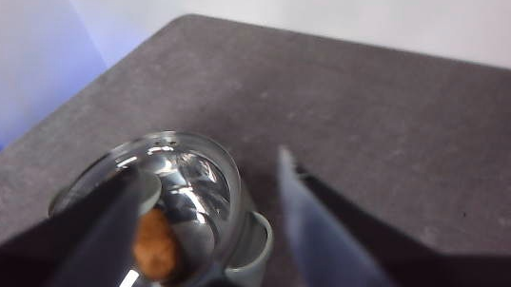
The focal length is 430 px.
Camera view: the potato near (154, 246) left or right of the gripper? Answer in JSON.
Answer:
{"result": "left"}
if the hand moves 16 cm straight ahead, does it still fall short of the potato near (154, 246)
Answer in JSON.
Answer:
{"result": true}
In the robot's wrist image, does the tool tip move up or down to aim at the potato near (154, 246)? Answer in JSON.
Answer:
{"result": "down"}
